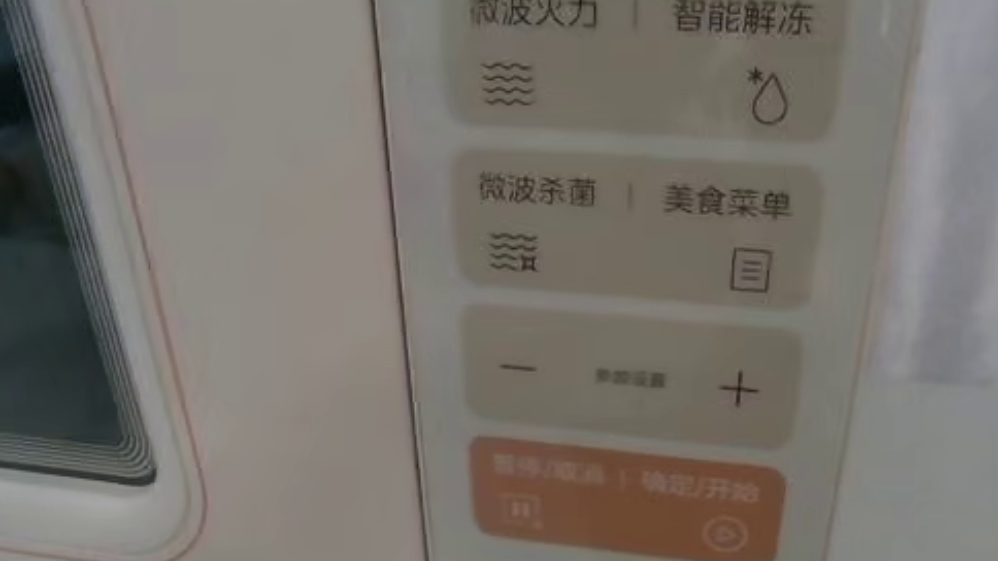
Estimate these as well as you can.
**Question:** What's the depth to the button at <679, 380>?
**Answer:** 13.9cm.

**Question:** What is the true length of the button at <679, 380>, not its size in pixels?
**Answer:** Best guess, 5.7cm.

